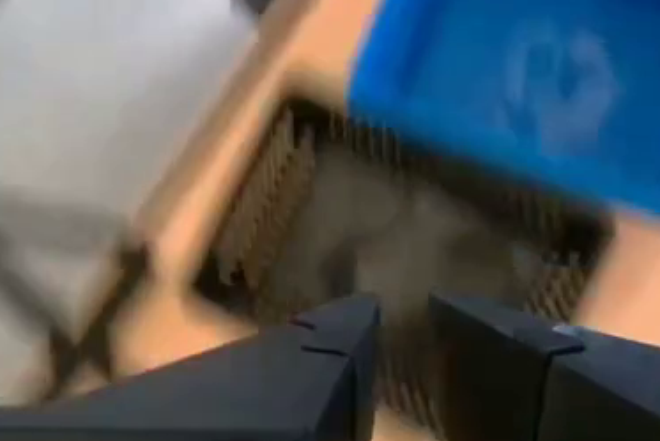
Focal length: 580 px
To reach the blue basket at (588, 27) from the image centre, should the gripper move towards or away from the image's right edge?
Answer: towards
If the blue basket at (588, 27) were dragged vertically to the bottom of the photo, would the bottom-right quarter contain it?
Answer: yes
